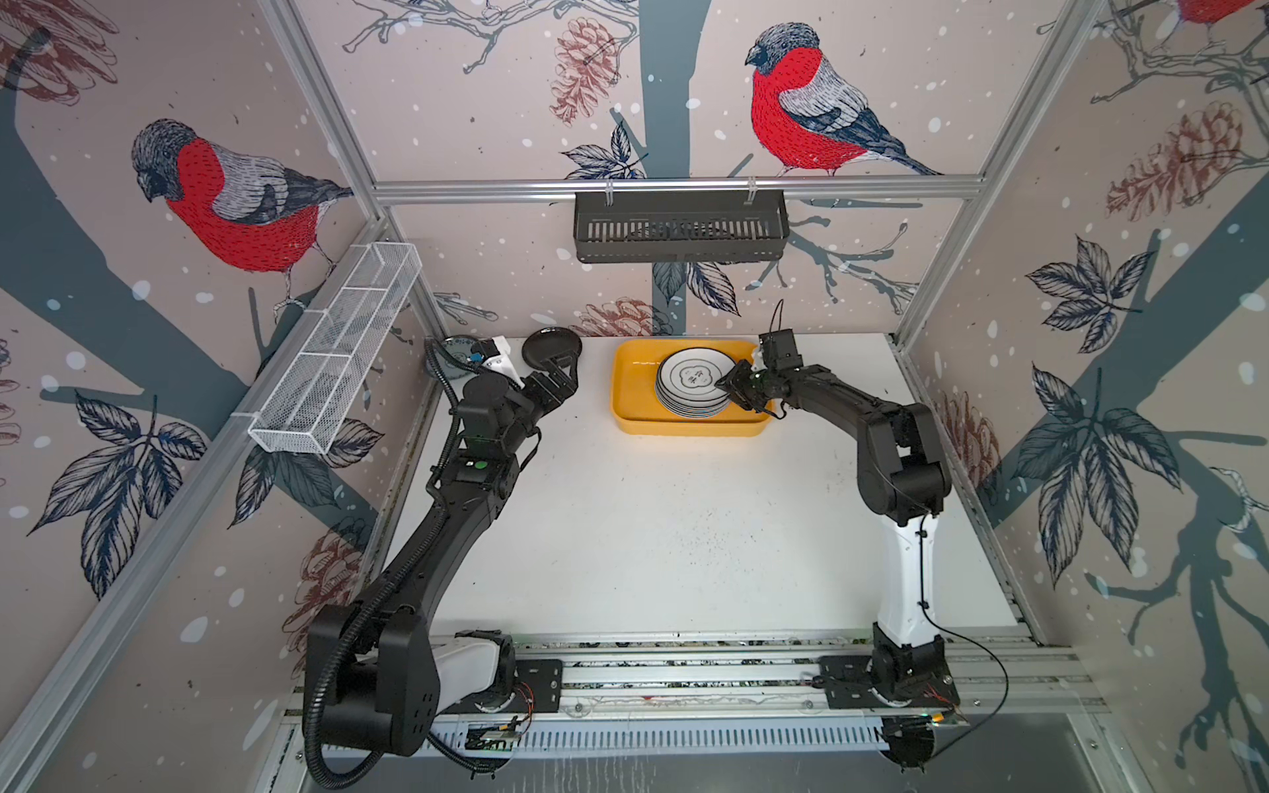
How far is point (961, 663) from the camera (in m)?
0.776
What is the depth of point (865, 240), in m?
1.067
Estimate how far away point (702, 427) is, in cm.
101.3
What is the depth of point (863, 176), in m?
0.946
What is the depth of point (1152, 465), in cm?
63.1
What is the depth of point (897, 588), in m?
0.626
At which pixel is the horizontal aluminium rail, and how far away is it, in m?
(576, 184), 0.956 m
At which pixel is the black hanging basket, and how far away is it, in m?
(647, 226), 1.076 m
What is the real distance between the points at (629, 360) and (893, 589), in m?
0.701
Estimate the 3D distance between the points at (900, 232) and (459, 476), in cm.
100.3
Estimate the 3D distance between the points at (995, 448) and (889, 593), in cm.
47.8
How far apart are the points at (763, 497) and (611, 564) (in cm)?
32.2
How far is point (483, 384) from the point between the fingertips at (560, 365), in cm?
20.1
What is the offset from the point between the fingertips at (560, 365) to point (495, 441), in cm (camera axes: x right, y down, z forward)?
-4.7, 10.4, -19.3
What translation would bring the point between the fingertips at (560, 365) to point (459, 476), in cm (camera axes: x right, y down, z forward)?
-8.5, 14.6, -21.1
